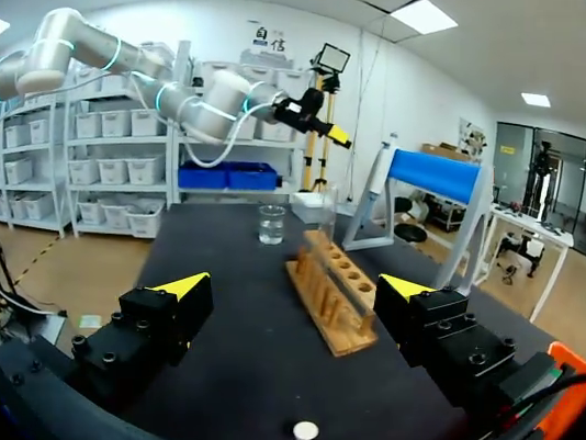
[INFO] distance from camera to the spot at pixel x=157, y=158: 1717 millimetres
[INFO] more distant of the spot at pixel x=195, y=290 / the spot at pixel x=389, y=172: The spot at pixel x=389, y=172
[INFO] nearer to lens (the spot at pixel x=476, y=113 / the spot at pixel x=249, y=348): The spot at pixel x=249, y=348
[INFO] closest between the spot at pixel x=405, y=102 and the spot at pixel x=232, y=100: The spot at pixel x=232, y=100
